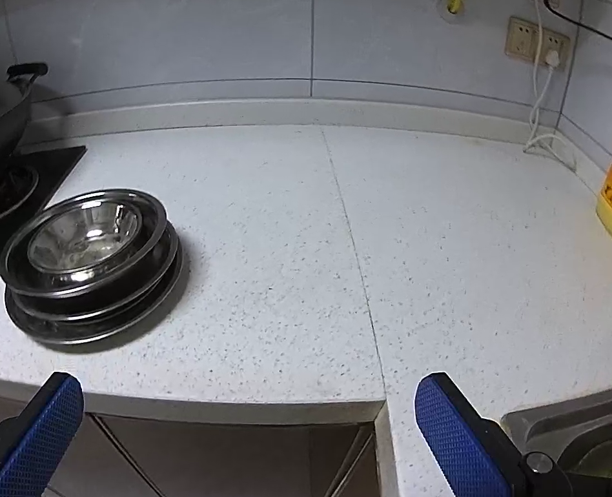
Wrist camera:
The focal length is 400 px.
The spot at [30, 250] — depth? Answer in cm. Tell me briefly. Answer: It's roughly 33.1 centimetres from the lens.
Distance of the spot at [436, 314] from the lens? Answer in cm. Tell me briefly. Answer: The camera is 38.3 centimetres from the spot at [436, 314].
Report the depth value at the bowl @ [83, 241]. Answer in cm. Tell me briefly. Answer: Around 39.1 centimetres.
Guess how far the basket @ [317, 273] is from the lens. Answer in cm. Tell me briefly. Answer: I can't find the basket in this picture.
